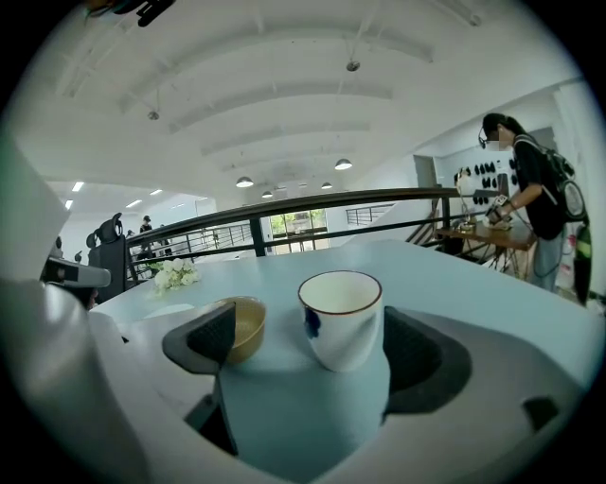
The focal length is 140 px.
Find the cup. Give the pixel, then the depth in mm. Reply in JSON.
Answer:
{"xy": [340, 318], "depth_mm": 95}

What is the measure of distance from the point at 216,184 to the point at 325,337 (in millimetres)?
5569

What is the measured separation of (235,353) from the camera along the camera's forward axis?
0.396 feet

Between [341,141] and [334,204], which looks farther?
[341,141]

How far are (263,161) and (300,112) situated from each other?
2.192 m

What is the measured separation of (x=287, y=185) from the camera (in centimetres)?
601.1

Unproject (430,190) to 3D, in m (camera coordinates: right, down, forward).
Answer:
(0.837, -0.335, 0.752)

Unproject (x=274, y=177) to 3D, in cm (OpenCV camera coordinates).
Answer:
(-130.0, -260.3, 554.9)

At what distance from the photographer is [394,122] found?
2.479m

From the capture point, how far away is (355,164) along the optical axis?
4.774 metres

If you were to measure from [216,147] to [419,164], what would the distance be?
18.419ft

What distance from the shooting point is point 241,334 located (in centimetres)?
17.5

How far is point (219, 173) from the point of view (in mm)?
4283

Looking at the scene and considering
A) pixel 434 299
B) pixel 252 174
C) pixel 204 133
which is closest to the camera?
pixel 434 299

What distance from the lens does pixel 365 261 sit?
413mm

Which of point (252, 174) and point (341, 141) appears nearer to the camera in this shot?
point (341, 141)

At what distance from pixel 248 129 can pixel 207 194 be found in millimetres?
2418

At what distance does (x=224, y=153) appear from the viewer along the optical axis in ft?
11.939
